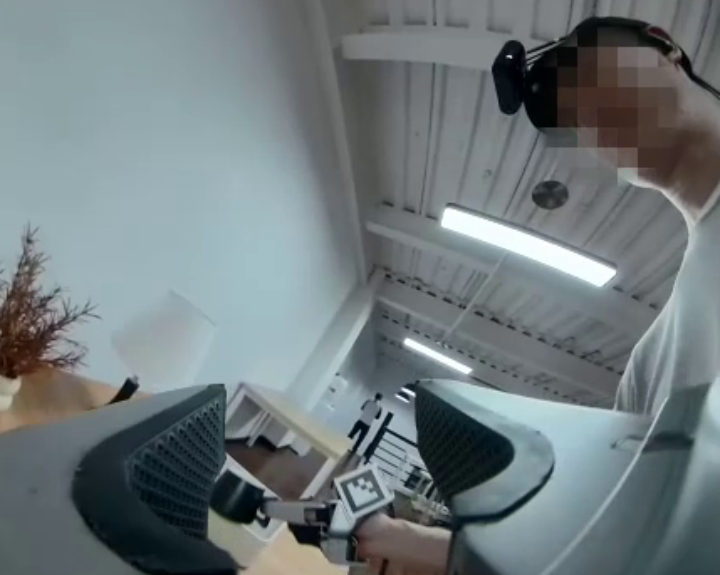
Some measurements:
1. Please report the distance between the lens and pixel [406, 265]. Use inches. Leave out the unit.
135.7
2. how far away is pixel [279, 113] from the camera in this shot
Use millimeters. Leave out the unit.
1170
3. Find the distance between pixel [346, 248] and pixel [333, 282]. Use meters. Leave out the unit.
0.399
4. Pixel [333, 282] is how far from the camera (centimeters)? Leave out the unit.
277.6
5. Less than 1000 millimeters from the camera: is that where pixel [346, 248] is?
no
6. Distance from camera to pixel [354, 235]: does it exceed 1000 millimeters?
yes
